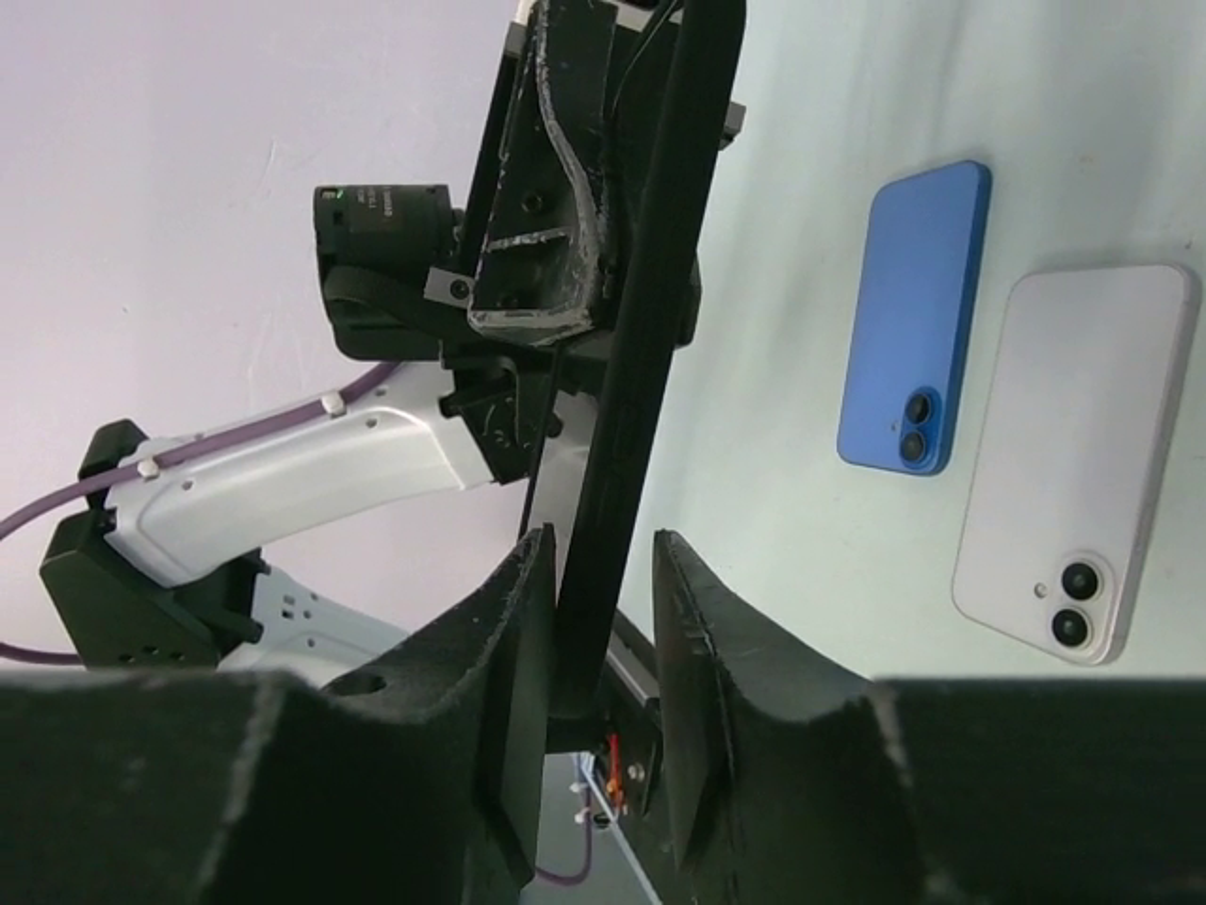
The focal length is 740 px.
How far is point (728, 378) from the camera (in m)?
0.521
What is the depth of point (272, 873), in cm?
3.3
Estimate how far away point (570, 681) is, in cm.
14.5
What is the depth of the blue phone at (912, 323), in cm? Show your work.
Actual size ≈ 14.5 cm
Edges: (891, 469), (935, 171)
Size in the image = √((935 − 891)² + (469 − 171)²) = 301 px
Depth = focal length × actual size ÷ size in the image = 740 × 14.5 ÷ 301 = 35.6 cm
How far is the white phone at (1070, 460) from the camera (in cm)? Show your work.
Actual size ≈ 14.6 cm
Edges: (1031, 644), (1111, 269)
Size in the image = √((1111 − 1031)² + (644 − 269)²) = 383 px
Depth = focal length × actual size ÷ size in the image = 740 × 14.6 ÷ 383 = 28.2 cm
